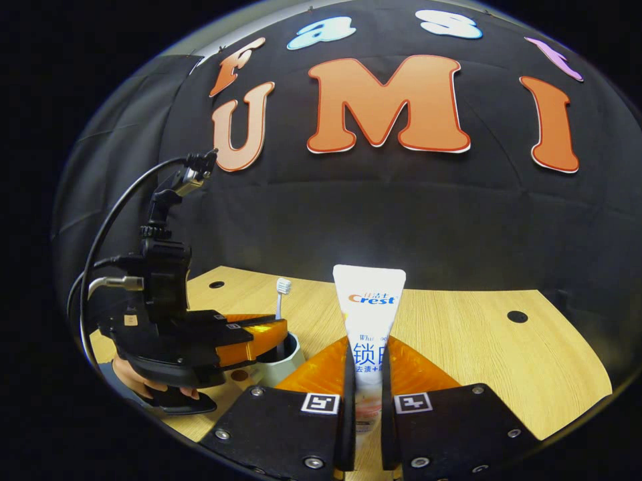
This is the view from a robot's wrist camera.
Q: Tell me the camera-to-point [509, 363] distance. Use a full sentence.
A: Point [509, 363] has a depth from the camera of 184 millimeters.
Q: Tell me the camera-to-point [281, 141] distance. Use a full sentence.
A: Point [281, 141] has a depth from the camera of 487 millimeters.
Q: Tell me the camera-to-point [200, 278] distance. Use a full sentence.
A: Point [200, 278] has a depth from the camera of 676 millimeters.
